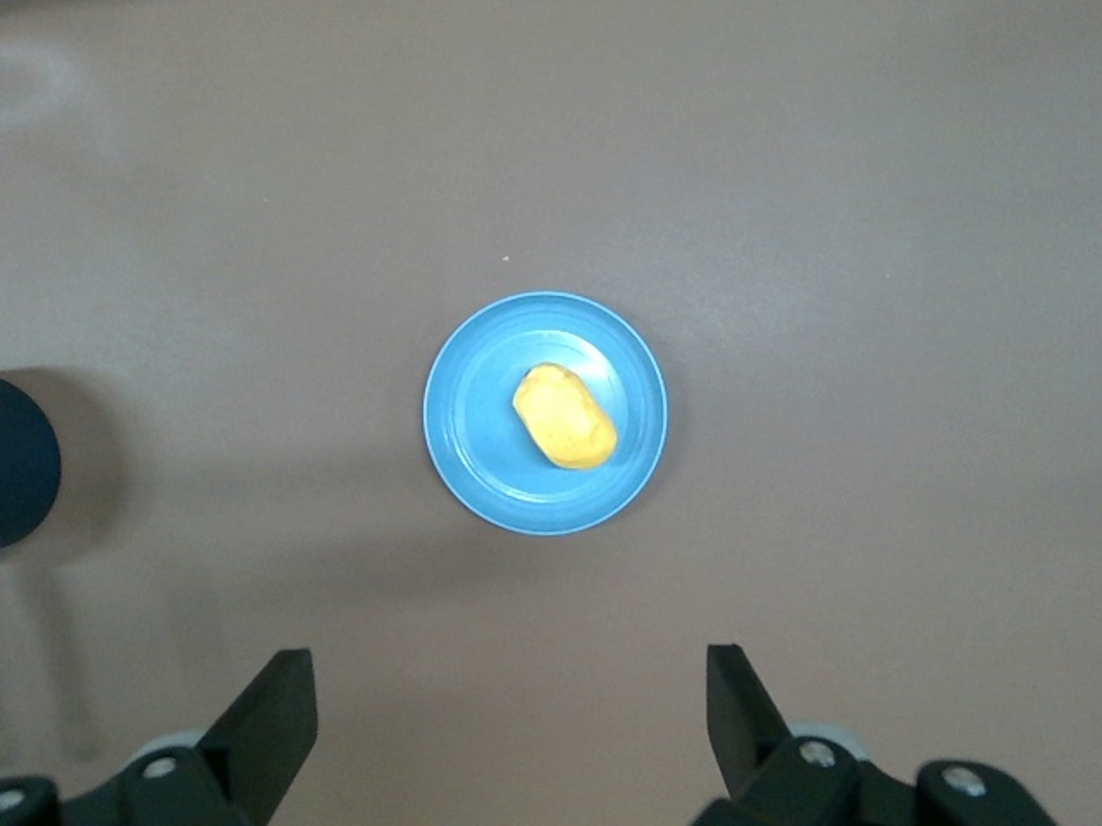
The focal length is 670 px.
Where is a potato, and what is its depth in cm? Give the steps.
Pixel: (567, 417)
Opposite edges: (529, 372), (598, 465)
Size in the image = √((598 - 529)² + (465 - 372)²) = 116 px
True size ≈ 8.9 cm
Depth = focal length × true size / size in the image = 670 × 8.9 / 116 = 51.4 cm
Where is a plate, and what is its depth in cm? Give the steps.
Pixel: (474, 456)
Opposite edges: (422, 413), (667, 413)
Size in the image = 667 - 422 = 245 px
True size ≈ 19.8 cm
Depth = focal length × true size / size in the image = 670 × 19.8 / 245 = 54.1 cm
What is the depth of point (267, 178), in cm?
55.3
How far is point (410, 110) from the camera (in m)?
0.545
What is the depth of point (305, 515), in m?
0.573
